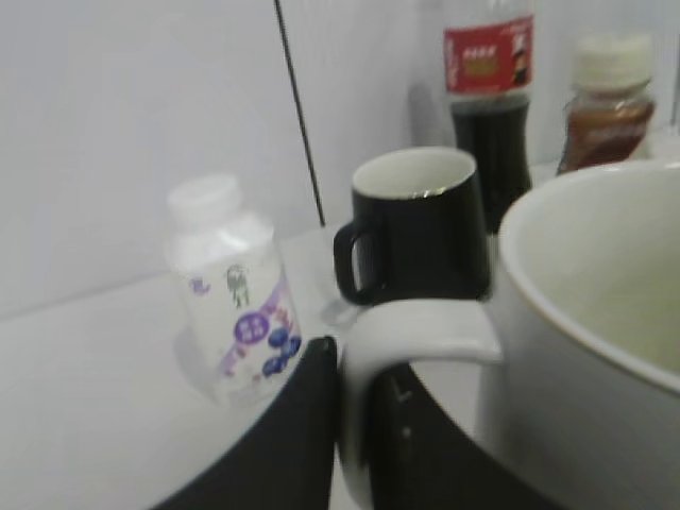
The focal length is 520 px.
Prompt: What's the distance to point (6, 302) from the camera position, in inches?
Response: roughly 17.1 in

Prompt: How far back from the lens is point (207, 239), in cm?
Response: roughly 26.2 cm

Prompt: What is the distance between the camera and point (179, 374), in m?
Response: roughly 0.330 m

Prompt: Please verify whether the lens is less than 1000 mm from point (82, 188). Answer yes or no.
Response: yes

